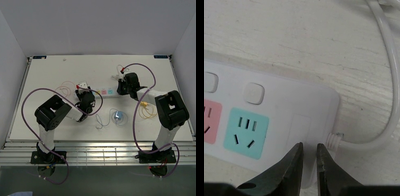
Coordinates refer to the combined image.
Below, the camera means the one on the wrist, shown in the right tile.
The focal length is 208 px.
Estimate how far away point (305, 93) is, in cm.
16.0
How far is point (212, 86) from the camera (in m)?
0.175
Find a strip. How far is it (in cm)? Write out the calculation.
Pixel: (286, 101)
Edges: (222, 159), (245, 69)
Size in pixels = sqrt((245 - 222)^2 + (159 - 69)^2) = 93 px
Actual size ≈ 7.8 cm
Depth = focal length * actual size / size in pixels = 208 * 7.8 / 93 = 17.4 cm
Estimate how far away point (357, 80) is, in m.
0.171
